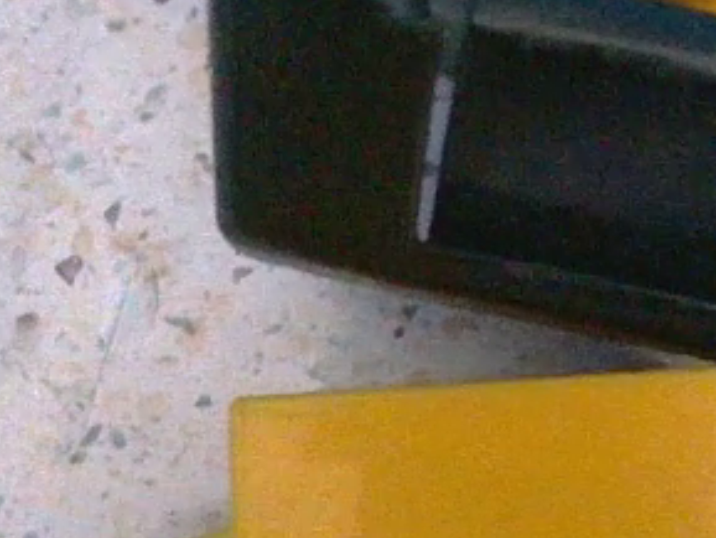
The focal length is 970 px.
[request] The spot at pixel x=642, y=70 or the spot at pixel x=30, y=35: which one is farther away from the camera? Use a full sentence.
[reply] Ranking the spot at pixel x=642, y=70 and the spot at pixel x=30, y=35 by depth, the farther comes out as the spot at pixel x=30, y=35.
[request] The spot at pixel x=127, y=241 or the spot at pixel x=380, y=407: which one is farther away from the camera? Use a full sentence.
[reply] Ranking the spot at pixel x=127, y=241 and the spot at pixel x=380, y=407 by depth, the farther comes out as the spot at pixel x=127, y=241.
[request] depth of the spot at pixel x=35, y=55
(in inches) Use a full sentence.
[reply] The distance from the camera to the spot at pixel x=35, y=55 is 4.3 inches.
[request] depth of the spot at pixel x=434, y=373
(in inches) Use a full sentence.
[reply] The camera's distance to the spot at pixel x=434, y=373 comes out to 4.0 inches.
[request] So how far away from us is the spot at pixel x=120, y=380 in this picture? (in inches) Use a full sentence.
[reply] The spot at pixel x=120, y=380 is at a depth of 4.1 inches.
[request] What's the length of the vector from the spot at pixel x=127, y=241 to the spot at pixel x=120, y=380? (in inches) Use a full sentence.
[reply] Going straight from the spot at pixel x=127, y=241 to the spot at pixel x=120, y=380 covers 0.6 inches.
